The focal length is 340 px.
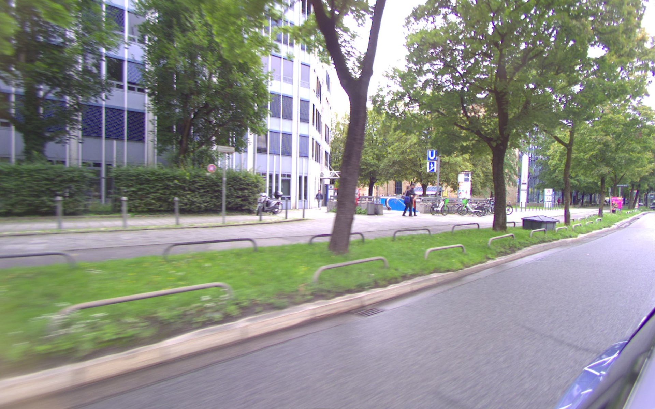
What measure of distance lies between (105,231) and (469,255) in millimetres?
9653

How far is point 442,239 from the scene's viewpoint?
1052 centimetres

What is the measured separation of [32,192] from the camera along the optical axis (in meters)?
12.6

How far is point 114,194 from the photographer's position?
580 inches

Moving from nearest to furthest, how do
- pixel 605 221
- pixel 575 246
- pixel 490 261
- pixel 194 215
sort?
1. pixel 490 261
2. pixel 575 246
3. pixel 194 215
4. pixel 605 221

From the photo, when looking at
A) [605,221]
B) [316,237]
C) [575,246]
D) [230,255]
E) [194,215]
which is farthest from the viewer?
[605,221]

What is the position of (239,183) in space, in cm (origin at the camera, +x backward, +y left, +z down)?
(-1754, 431, -87)

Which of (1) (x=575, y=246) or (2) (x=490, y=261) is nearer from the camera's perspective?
(2) (x=490, y=261)

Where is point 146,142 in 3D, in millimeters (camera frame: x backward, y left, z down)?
(-22813, 11904, -3775)

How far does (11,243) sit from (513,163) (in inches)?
2407

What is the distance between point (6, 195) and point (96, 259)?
11344 millimetres

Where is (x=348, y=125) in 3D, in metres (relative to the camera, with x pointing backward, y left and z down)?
(-7.26, -0.55, -1.54)

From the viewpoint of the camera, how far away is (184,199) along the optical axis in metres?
15.9

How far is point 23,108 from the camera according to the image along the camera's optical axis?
13118 mm

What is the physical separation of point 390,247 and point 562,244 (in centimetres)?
719

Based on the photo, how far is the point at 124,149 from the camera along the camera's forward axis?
22.0 metres

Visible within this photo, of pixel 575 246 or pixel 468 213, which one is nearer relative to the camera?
pixel 575 246

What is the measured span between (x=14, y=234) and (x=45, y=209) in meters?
5.65

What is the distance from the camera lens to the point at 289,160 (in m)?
29.6

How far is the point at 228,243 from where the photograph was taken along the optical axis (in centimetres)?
832

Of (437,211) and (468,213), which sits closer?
(437,211)

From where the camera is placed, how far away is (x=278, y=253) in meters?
7.17

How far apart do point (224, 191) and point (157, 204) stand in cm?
311
